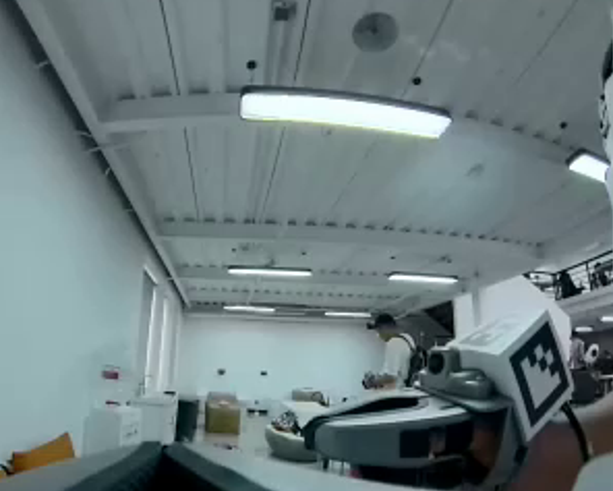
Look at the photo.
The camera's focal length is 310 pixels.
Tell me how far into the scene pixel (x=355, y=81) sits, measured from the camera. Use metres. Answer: approximately 2.02m
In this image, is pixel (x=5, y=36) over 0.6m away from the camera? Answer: yep
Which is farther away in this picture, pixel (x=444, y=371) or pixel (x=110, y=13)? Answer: pixel (x=110, y=13)
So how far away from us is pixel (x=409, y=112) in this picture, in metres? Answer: approximately 1.78m
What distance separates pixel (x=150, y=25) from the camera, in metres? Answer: approximately 1.36m
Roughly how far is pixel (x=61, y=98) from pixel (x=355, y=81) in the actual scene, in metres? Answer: approximately 1.80m
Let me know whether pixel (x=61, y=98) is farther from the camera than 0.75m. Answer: yep
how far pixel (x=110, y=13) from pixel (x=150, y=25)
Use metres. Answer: approximately 0.21m
